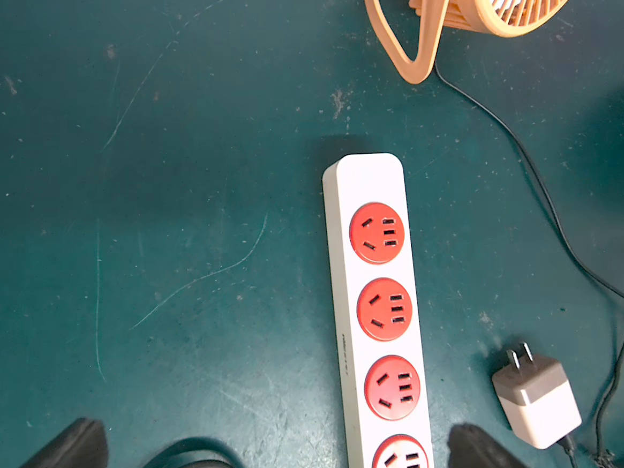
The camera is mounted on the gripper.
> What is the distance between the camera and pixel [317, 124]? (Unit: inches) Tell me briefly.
Measured from the camera, pixel [317, 124] is 10.0 inches away.
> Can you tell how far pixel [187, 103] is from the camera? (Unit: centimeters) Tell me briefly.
From the viewpoint of this photo, pixel [187, 103] is 23.0 centimeters away.
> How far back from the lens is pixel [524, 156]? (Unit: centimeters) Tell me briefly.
Pixel [524, 156] appears at a camera distance of 29.7 centimeters.
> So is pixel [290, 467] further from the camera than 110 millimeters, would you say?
Yes.
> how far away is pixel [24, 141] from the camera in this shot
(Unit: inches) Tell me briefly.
The estimated depth of pixel [24, 141] from the camera is 8.0 inches.
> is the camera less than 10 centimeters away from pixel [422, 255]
No.
